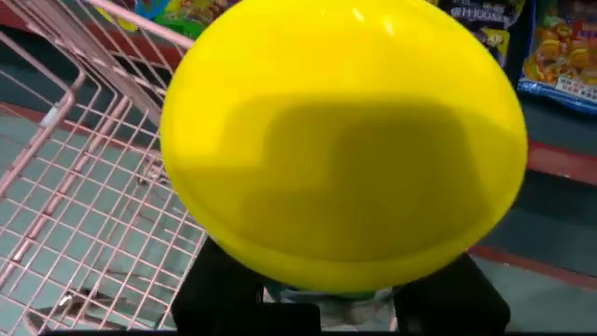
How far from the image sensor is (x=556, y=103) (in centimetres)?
42.6

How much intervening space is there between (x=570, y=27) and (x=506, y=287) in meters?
0.628

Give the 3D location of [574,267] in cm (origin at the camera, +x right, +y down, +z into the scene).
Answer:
(67.8, 23.0, 74.9)

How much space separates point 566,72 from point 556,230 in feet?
1.763

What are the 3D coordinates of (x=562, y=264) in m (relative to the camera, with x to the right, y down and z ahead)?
(0.649, 0.224, 0.750)

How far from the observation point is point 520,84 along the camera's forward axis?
416mm

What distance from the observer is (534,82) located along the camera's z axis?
16.17 inches

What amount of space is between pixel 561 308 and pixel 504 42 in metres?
0.728

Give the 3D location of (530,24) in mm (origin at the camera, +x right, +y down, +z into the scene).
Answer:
(341, -221, 447)

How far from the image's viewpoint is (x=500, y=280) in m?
0.783

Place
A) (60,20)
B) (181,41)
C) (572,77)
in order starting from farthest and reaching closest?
1. (572,77)
2. (60,20)
3. (181,41)

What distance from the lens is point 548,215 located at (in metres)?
0.779

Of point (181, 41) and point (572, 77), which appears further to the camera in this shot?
point (572, 77)

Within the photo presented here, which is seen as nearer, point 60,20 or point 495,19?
point 60,20

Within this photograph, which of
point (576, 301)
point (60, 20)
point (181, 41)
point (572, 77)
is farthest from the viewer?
point (576, 301)

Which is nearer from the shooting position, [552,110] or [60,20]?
[60,20]

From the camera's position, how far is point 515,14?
46.6cm

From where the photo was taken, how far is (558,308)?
30.50 inches

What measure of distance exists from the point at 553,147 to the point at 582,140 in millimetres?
41

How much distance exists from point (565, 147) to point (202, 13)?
0.546 metres

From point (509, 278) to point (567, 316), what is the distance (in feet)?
0.541

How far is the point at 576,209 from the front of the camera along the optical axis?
0.791 meters

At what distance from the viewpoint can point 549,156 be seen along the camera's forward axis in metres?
0.414
